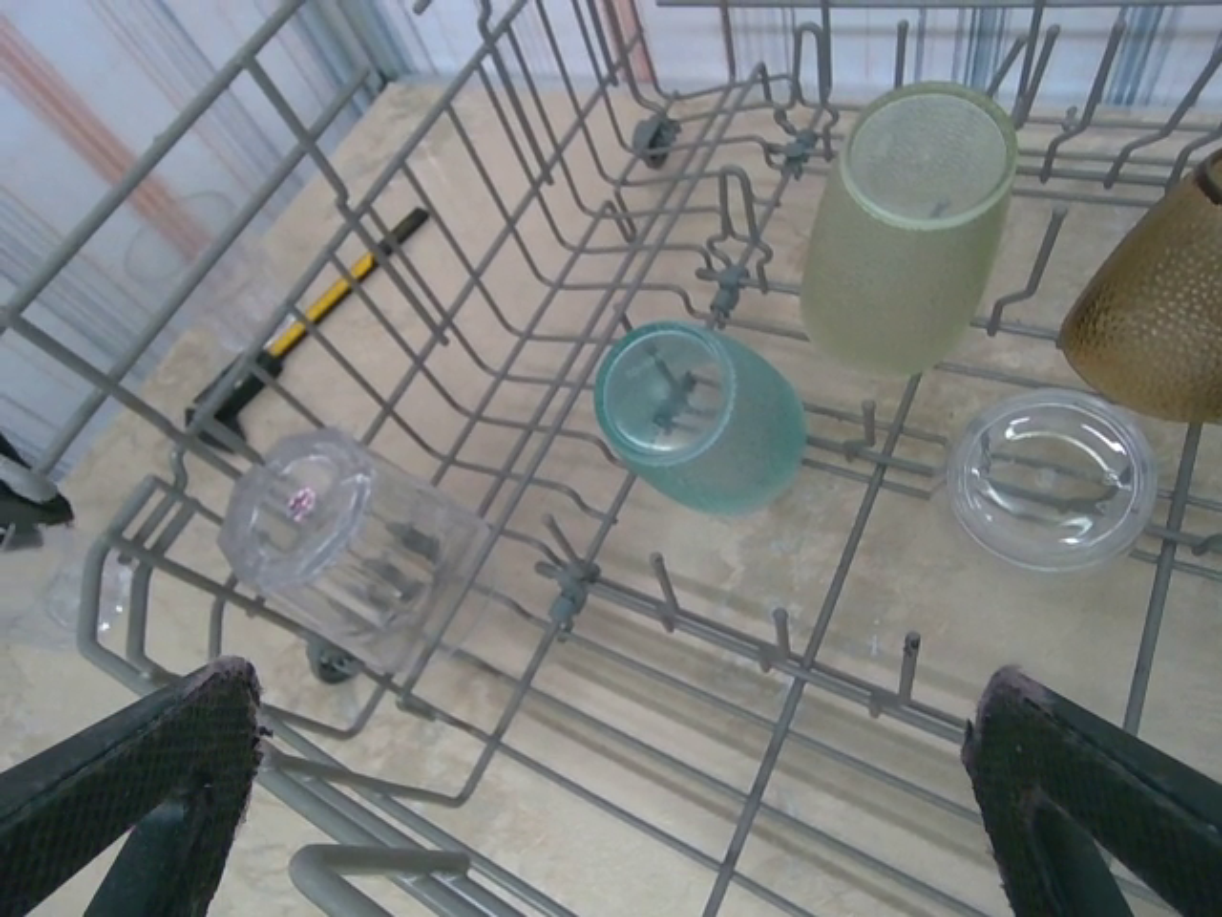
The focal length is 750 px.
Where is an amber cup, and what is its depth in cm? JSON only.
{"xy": [1156, 316], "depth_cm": 26.7}
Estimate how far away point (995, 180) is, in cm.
25.7
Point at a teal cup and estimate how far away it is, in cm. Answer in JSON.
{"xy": [697, 419], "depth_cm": 27.0}
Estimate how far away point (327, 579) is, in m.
0.28
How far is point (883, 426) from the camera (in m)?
0.37
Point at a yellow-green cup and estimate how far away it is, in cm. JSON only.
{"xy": [907, 230], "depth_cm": 27.4}
